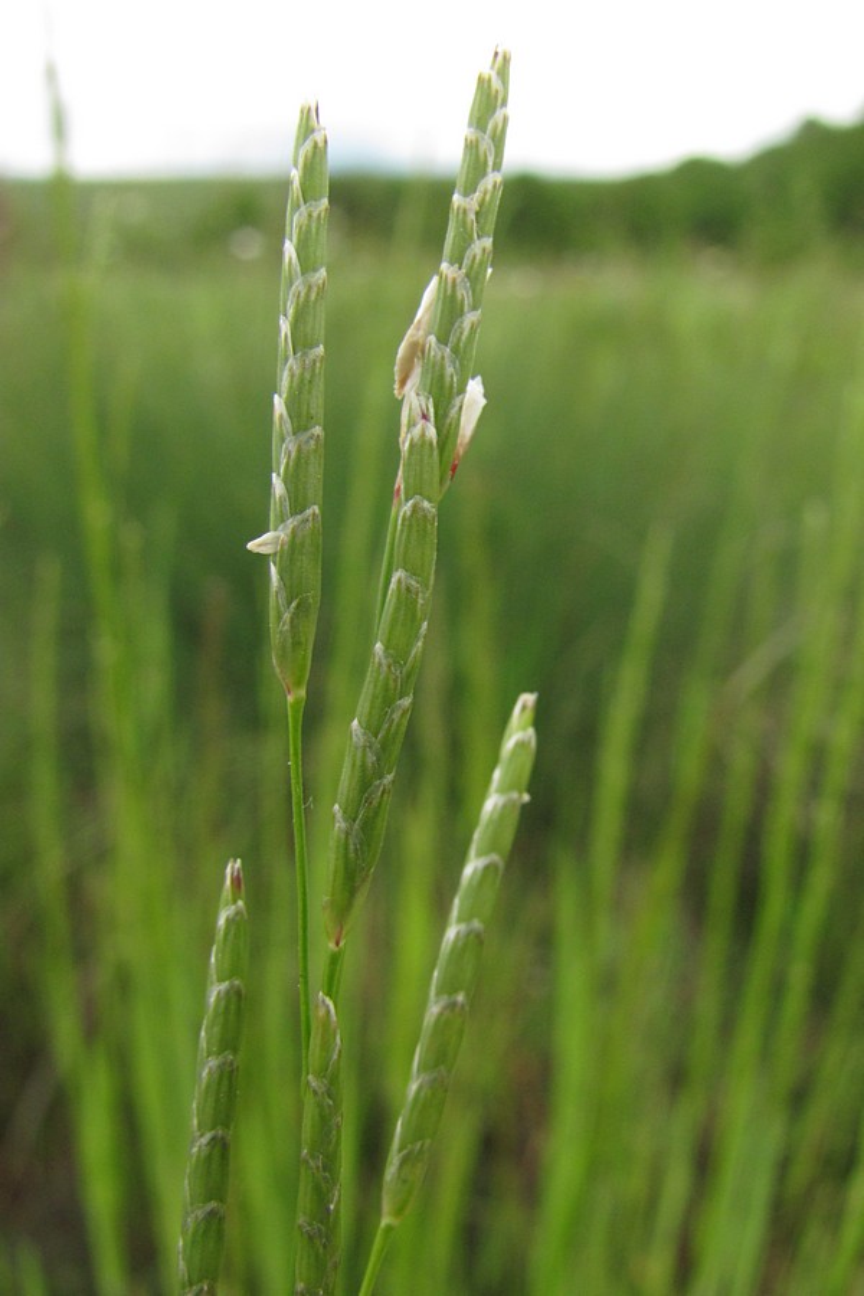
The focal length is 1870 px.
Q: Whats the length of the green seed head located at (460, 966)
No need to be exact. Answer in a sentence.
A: The object referred to as the green seed head located at (460, 966) is roughly 2 cm long.
